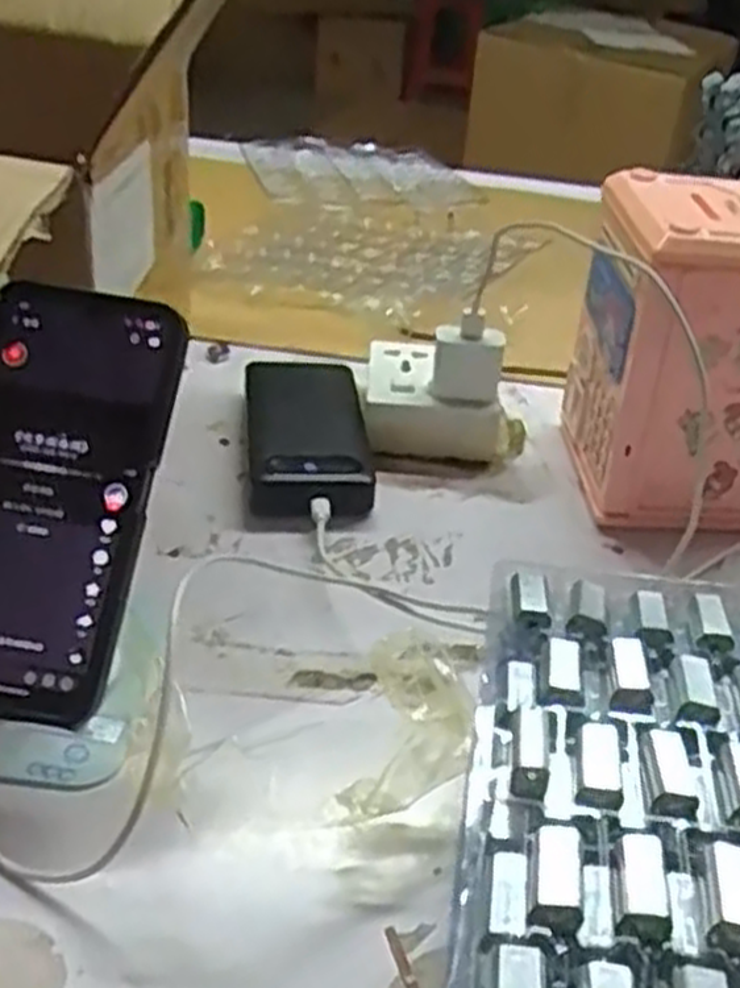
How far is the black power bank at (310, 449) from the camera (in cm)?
65.2
